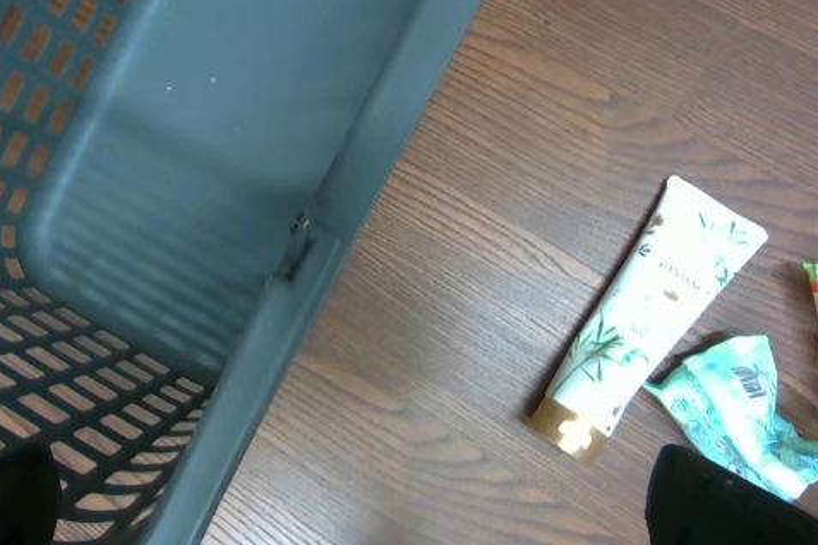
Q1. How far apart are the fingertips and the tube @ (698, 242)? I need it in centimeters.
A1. Something like 39.2cm.

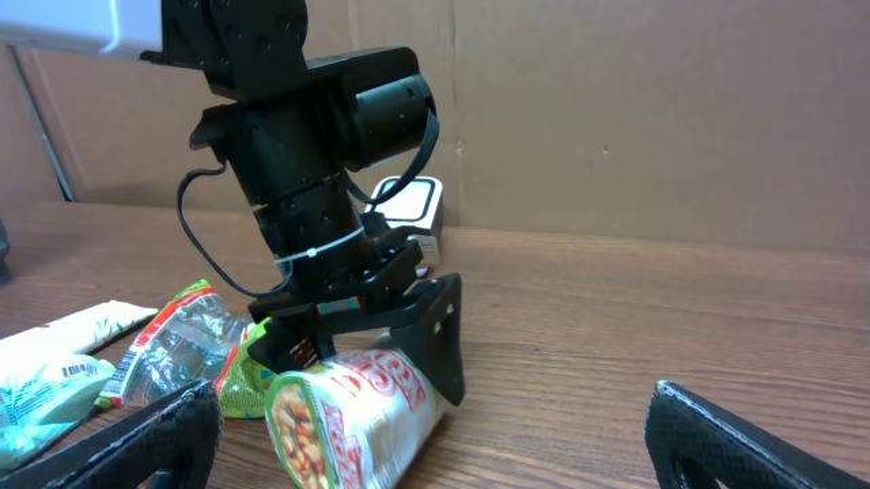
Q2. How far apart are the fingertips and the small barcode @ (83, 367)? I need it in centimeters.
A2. Something like 38.1cm.

